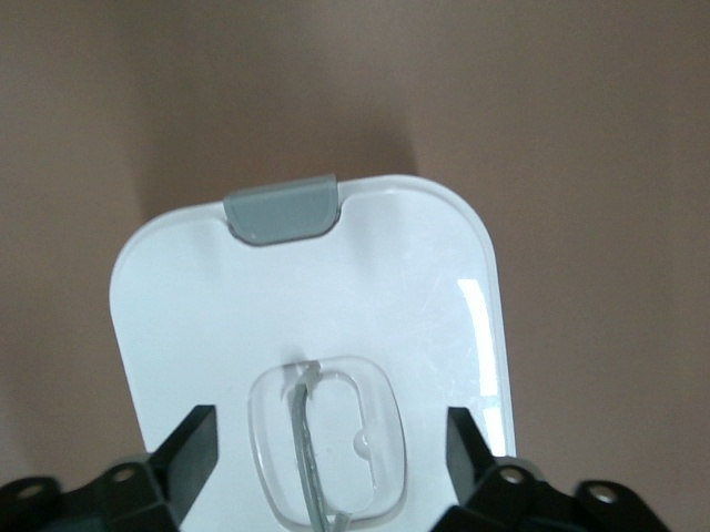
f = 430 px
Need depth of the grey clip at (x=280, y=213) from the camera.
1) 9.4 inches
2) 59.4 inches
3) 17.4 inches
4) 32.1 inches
1
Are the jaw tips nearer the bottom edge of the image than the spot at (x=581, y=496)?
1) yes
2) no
2
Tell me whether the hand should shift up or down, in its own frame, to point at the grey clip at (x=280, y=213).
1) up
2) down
1
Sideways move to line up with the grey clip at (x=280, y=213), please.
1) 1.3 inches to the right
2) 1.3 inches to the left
2
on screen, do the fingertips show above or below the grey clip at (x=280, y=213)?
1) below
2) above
1
